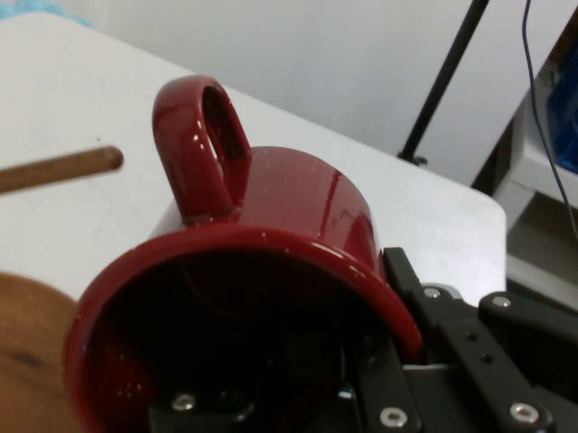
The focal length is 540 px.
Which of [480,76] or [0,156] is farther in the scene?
[480,76]

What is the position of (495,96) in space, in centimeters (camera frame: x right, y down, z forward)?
(34.0, -19.8, 91.0)

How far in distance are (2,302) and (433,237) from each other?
0.359 meters

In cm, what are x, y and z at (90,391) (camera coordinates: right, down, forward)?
(-5.1, 4.5, 14.2)

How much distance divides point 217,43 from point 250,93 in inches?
4.21

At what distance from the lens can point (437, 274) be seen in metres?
0.468

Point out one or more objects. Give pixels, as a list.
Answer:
- red mug (262, 280)

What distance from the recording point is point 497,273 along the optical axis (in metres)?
0.493

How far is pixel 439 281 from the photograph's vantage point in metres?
0.460

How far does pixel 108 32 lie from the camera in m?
1.054

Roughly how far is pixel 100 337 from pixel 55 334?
0.603 ft

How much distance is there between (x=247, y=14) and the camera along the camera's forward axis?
955 mm

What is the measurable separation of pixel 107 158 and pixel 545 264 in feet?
3.844

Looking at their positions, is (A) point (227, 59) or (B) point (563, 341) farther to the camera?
(A) point (227, 59)

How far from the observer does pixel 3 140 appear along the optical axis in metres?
0.445

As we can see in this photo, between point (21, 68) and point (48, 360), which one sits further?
point (21, 68)

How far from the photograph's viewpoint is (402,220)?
20.50 inches

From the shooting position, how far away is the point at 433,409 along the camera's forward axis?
104 mm
